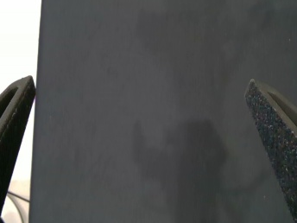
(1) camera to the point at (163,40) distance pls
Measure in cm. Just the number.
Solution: 42.3
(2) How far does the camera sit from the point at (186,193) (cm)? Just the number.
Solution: 42.0
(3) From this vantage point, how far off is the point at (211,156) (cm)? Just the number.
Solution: 41.5
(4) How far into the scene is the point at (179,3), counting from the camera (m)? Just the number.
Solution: 0.419
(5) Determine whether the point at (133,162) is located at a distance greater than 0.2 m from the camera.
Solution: yes
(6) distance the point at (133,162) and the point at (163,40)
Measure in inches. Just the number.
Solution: 7.5
